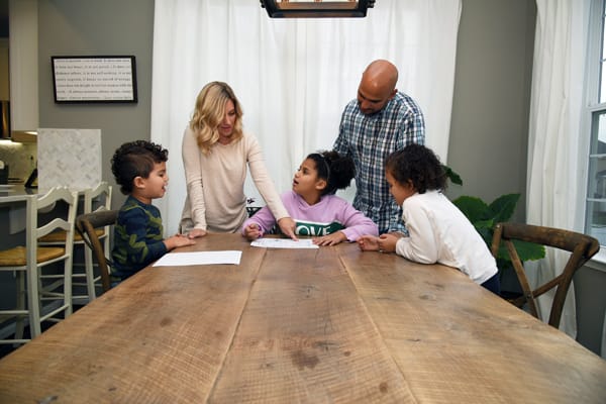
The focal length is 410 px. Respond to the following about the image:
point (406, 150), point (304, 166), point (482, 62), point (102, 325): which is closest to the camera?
point (102, 325)

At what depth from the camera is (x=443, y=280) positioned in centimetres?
107

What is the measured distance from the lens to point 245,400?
49cm

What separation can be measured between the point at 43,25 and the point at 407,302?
3.48 m

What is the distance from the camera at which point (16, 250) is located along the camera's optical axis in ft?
7.80

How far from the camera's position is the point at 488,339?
2.20 feet

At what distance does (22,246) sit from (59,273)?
0.80 metres

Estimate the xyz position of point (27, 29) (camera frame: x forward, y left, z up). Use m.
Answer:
(3.10, 2.09, 1.31)

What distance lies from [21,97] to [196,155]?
7.23 ft

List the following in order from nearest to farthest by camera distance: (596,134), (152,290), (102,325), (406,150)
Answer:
1. (102,325)
2. (152,290)
3. (406,150)
4. (596,134)

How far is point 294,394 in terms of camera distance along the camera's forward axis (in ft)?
1.63

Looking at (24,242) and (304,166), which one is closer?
(304,166)

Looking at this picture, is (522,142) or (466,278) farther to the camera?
(522,142)

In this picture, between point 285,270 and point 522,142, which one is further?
point 522,142

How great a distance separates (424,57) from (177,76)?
5.79 feet

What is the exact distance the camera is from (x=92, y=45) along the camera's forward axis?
309 centimetres

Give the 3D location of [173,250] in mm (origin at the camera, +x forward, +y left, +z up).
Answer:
(1438, 457, -172)

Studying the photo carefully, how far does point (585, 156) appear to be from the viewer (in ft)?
7.82

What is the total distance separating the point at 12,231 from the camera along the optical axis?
2.65 m

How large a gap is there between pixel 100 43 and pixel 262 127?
141 centimetres

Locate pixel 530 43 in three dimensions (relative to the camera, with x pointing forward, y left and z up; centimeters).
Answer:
(291, -162, 113)

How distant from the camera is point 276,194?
1790 millimetres

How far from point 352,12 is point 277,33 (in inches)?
69.6
